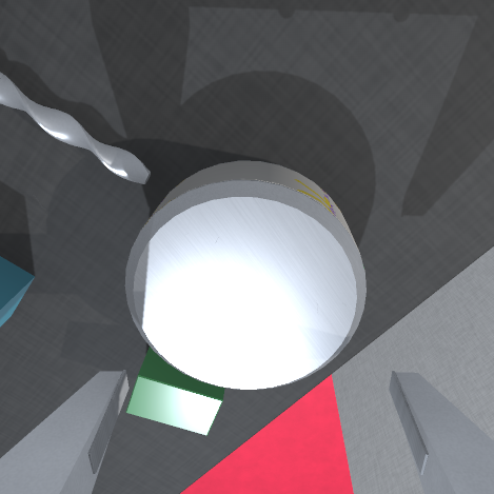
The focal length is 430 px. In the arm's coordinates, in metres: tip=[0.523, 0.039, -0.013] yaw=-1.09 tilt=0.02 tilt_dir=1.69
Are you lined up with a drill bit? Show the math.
Drill bit: at (3, 91)
Going straight down, the gripper lands at: (260, 353)
Error right in the image: about -0.089 m
Error up in the image: about 0.087 m
Image right, in the arm's axes = (cos(yaw), sin(yaw)) = (cos(-1.09), sin(-1.09)) = (0.462, -0.887)
Image up, in the arm's axes = (-sin(yaw), cos(yaw)) = (0.887, 0.462)
Move = error right * image right + error up * image up = -0.089 * (0.462, -0.887) + 0.087 * (0.887, 0.462) = (0.036, 0.119) m
Target = tip + move = (0.523, 0.039) + (0.036, 0.119) = (0.559, 0.158) m
Distance to move = sqrt(0.036^2 + 0.119^2) = 0.124 m
Lined up (within 0.02 m)? 0.124 >= 0.02, so no
